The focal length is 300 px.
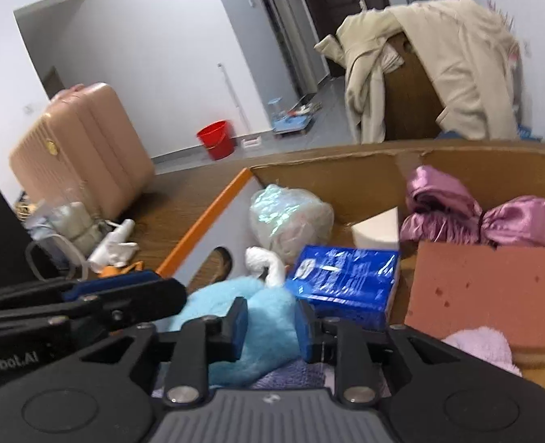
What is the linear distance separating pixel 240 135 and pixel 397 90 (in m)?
2.225

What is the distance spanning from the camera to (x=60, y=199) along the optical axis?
1.346 ft

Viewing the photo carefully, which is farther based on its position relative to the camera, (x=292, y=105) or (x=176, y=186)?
(x=292, y=105)

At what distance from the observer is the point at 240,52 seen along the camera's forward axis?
2.245 m

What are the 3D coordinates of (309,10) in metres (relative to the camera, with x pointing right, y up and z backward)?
(0.517, 3.065, -3.534)

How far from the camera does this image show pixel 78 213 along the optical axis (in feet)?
1.311

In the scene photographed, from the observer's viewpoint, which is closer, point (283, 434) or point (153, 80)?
point (283, 434)

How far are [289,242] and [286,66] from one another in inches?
129.68

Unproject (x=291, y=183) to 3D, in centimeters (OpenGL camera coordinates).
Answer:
(1.7, 3.4, -26.8)

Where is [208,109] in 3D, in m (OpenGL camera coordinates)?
(-0.623, 1.093, -2.729)

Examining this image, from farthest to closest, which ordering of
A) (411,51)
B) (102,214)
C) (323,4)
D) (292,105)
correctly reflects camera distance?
(323,4) > (292,105) > (411,51) > (102,214)

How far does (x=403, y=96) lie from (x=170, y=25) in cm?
245.3

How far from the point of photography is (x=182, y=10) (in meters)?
2.089

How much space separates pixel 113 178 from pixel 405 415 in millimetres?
495

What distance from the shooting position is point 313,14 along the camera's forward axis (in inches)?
140.07

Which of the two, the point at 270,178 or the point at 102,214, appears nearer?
the point at 270,178

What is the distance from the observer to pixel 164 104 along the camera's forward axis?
112.38 inches

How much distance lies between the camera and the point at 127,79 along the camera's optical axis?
2.774 meters

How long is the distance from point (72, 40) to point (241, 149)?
2.703 meters

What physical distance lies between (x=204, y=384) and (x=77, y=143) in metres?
0.455

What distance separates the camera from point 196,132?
9.714ft

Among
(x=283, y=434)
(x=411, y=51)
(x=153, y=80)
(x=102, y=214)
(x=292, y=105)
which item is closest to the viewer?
(x=283, y=434)

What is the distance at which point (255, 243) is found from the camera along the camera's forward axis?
0.257 metres
